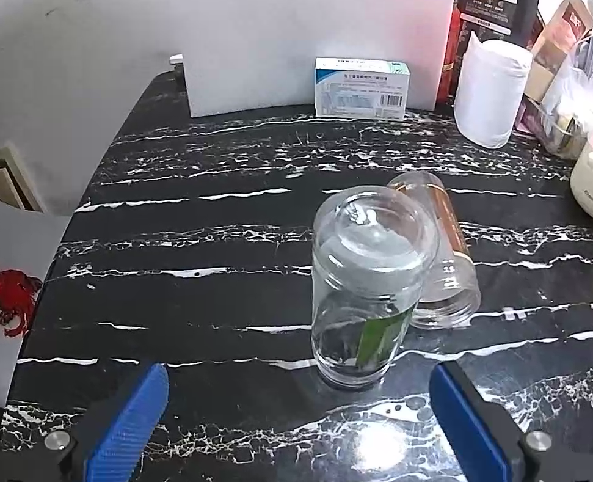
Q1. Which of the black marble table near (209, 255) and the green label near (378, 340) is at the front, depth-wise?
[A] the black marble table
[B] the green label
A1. [B]

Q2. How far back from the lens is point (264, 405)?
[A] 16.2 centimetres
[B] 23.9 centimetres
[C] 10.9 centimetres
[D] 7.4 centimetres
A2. [B]

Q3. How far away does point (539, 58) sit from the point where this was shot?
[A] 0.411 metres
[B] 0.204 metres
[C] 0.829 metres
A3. [A]

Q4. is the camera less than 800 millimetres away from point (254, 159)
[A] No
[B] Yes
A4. [B]

